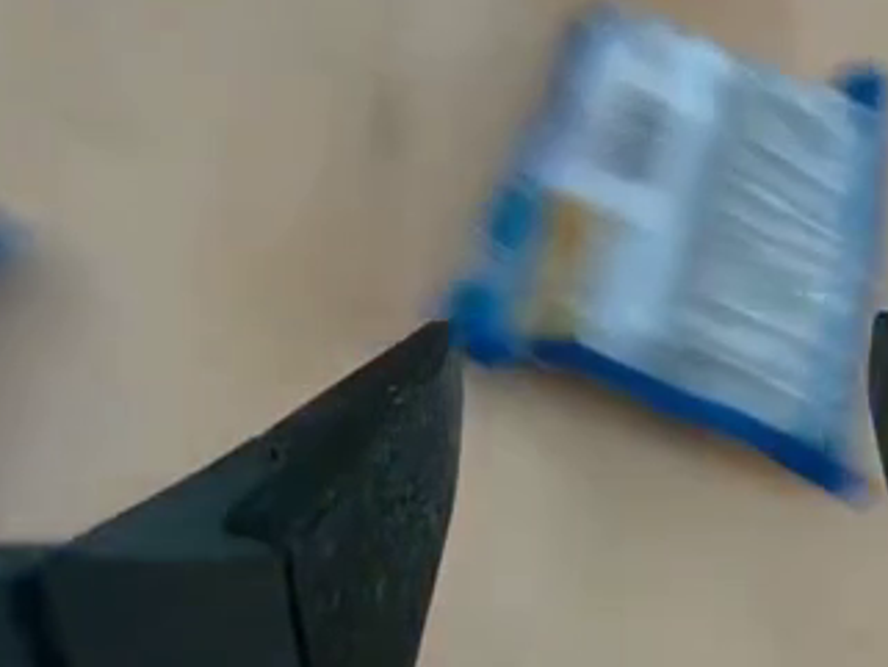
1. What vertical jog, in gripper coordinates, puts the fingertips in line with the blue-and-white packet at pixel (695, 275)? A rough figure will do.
4 centimeters down
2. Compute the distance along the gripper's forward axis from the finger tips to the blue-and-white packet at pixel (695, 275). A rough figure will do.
12 centimeters
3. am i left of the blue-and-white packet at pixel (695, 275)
Yes
